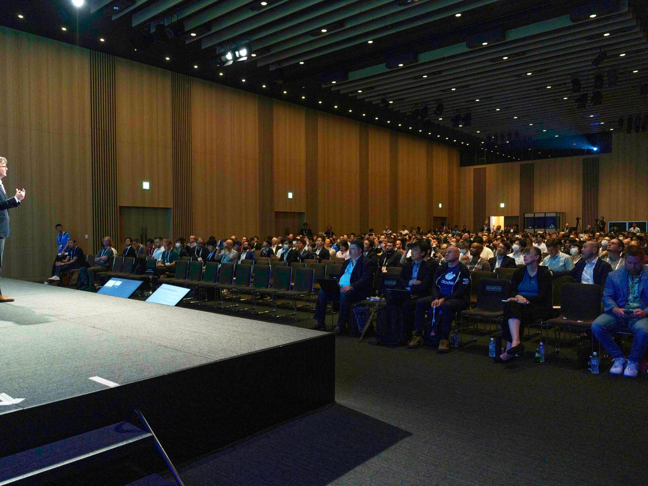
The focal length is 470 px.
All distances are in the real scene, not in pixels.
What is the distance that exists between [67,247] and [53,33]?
509cm

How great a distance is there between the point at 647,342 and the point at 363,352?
2.72m

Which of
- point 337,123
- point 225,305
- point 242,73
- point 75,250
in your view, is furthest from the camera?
point 337,123

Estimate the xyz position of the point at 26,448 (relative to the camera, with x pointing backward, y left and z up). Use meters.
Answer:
(-1.97, 1.27, -0.88)

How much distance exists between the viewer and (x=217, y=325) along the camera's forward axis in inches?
146

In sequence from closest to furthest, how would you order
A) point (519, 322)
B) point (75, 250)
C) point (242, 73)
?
point (519, 322) → point (75, 250) → point (242, 73)

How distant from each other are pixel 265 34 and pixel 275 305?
6307 mm

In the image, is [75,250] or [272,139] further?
[272,139]

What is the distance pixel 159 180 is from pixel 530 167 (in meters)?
19.4

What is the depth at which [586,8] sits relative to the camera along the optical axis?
900cm

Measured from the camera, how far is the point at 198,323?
376cm

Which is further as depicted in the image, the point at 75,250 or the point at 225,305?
the point at 75,250

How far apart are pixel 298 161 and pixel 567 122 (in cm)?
1104

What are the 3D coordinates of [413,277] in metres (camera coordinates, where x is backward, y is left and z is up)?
(-6.06, -1.15, -0.44)

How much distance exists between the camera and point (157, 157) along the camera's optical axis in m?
13.5

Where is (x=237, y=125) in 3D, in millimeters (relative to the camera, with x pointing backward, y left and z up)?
(-15498, 2867, 3902)

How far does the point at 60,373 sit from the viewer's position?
2.40m

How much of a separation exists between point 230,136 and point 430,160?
495 inches

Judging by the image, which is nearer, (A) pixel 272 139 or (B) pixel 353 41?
(B) pixel 353 41

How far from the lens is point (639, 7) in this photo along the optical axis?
940 cm

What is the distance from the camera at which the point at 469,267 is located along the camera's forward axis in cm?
747

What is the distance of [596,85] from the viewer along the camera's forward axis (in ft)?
40.5

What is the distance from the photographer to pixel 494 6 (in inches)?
366
